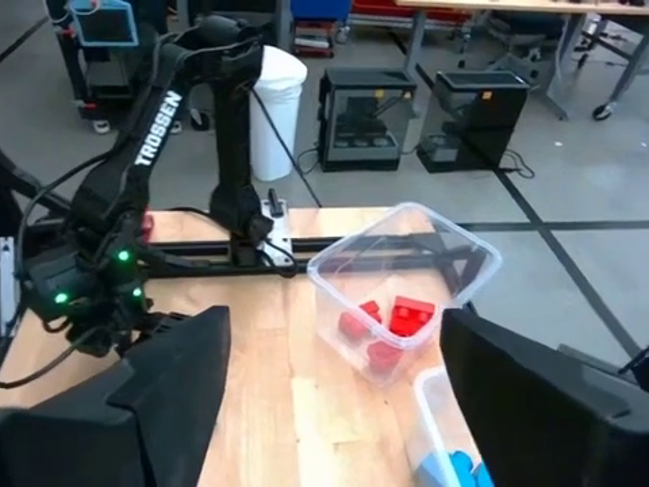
- distance from the spot at pixel x=96, y=88 to the spot at pixel x=204, y=133 (feet): 2.3
- depth excess of the spot at pixel x=96, y=88 over the spot at pixel x=58, y=213 (feet): 6.3
- the spot at pixel x=204, y=133 minus the spot at pixel x=575, y=271 depth (feet): 1.9
- the spot at pixel x=130, y=121 camera range (feet): 1.6
- relative depth the spot at pixel x=492, y=142 wrt the spot at pixel x=12, y=459 (feet): 8.5
- line length the spot at pixel x=130, y=121 to the spot at pixel x=492, y=142 (feet): 8.2
